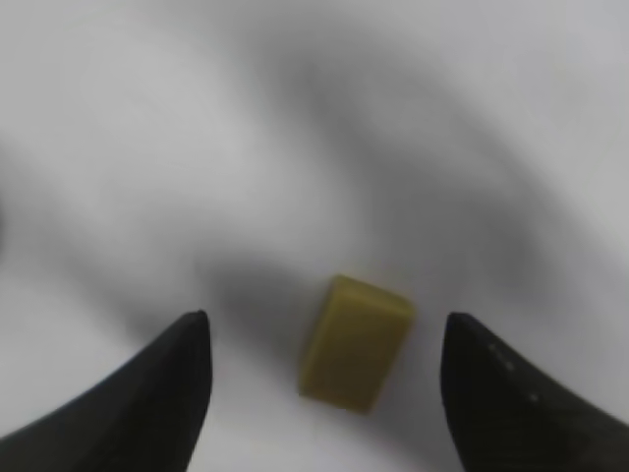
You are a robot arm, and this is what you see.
Tell me how wide the yellow eraser is. No need to be exact. Don't use digits. Answer: Two centimetres
Report the depth value at the yellow eraser. No need to be exact. Don't use digits. Answer: Thirteen centimetres
Okay, and how long is the yellow eraser? No need to be exact. Don't use digits. Answer: Three centimetres
